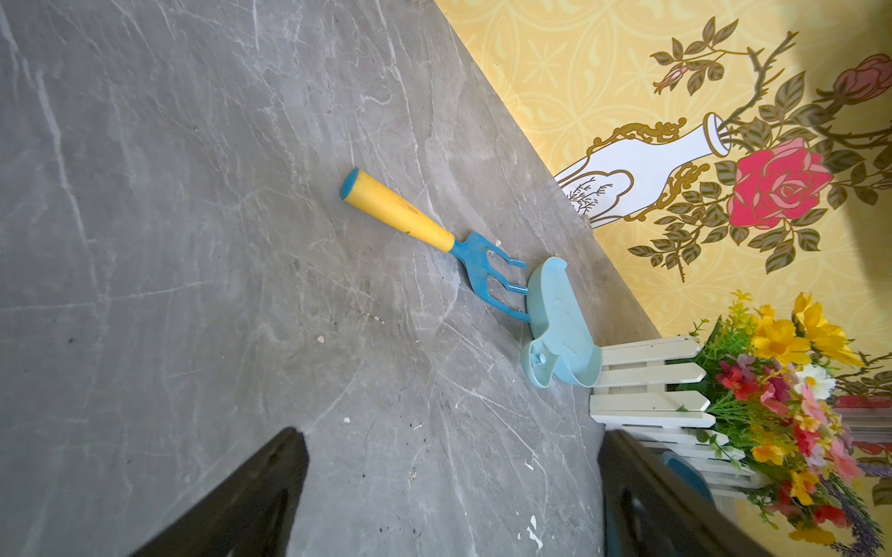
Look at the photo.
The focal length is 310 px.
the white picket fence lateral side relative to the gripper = Right
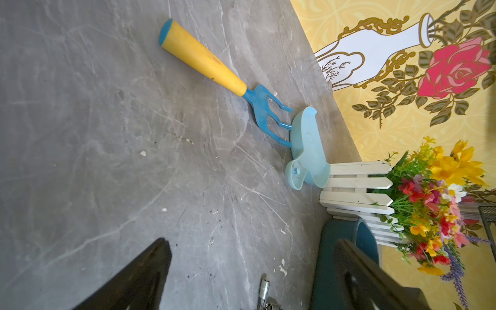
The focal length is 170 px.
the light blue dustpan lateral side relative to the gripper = Right
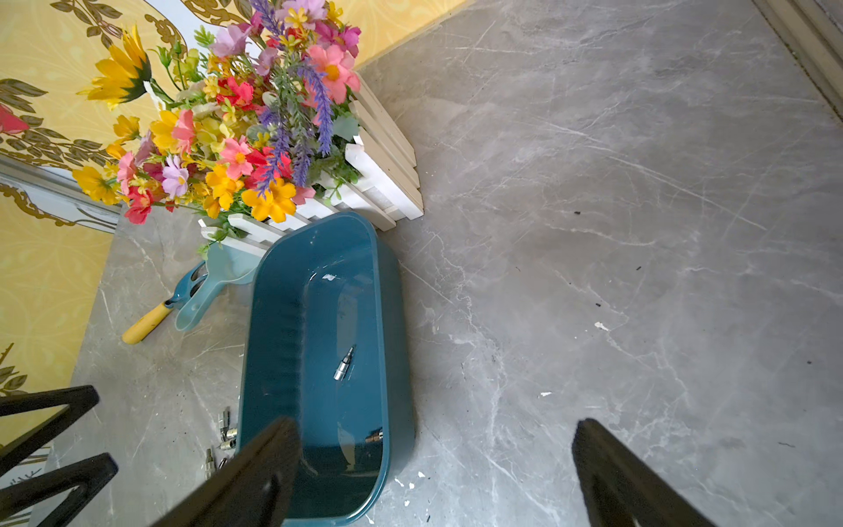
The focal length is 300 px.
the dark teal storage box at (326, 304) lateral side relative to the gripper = Left
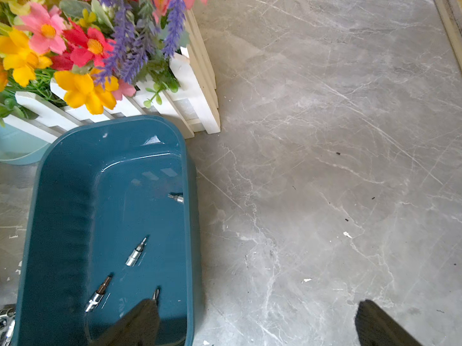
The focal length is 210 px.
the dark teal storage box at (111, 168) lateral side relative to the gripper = Left
